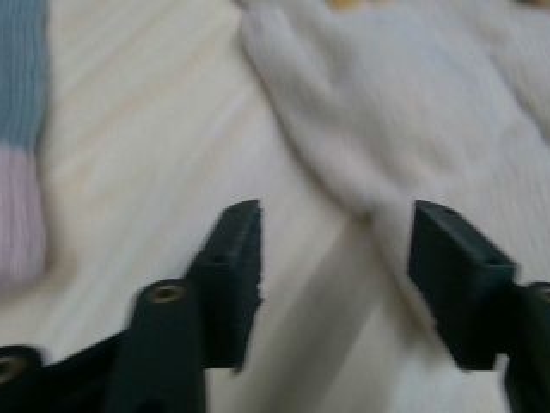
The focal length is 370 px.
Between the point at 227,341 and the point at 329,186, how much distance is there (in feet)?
0.266

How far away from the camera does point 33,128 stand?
145mm

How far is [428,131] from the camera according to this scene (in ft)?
0.481

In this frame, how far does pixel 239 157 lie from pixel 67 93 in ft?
0.259

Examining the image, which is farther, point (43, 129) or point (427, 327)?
point (43, 129)

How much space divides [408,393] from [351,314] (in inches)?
1.16

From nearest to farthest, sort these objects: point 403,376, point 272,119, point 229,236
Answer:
point 229,236 < point 403,376 < point 272,119

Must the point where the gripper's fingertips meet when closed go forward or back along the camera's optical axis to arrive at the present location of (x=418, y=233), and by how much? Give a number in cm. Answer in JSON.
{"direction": "back", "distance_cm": 2.2}

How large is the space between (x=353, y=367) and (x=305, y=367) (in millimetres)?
15

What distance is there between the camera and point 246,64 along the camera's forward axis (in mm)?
165

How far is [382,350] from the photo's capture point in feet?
0.391

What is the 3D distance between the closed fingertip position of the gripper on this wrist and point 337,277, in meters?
0.024

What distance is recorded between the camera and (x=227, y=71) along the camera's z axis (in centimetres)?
16.4

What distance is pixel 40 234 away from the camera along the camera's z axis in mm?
125

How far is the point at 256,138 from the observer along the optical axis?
0.495 feet

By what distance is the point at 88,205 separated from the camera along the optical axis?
0.142 metres

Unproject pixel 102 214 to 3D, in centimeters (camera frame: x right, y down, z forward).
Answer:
(-6.2, 0.3, 14.0)

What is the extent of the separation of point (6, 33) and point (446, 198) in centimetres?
19.1

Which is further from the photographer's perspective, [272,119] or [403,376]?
[272,119]

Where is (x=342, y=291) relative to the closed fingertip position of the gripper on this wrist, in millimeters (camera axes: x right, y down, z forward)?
(5, 22, 14)

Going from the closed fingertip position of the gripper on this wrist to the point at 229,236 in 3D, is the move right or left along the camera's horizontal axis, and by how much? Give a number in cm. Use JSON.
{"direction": "left", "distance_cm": 2.8}

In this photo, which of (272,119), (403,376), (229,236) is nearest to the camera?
(229,236)

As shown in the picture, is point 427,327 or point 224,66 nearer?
point 427,327

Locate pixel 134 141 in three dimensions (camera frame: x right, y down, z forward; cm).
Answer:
(-5.5, -2.5, 15.2)

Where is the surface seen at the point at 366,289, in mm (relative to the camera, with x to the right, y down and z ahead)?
(32, 29, 127)

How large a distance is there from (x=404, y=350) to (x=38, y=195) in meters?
0.134

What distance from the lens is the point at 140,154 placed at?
0.491 feet
